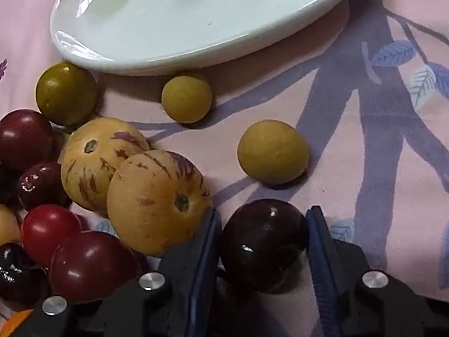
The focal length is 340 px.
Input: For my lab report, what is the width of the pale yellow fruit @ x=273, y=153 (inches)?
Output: approximately 1.1 in
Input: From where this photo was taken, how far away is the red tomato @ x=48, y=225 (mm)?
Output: approximately 126 mm
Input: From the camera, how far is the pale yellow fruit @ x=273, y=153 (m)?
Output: approximately 0.132 m
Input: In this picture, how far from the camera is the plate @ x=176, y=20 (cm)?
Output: approximately 21.4 cm
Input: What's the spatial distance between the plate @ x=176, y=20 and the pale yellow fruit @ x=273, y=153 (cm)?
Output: approximately 13.4 cm
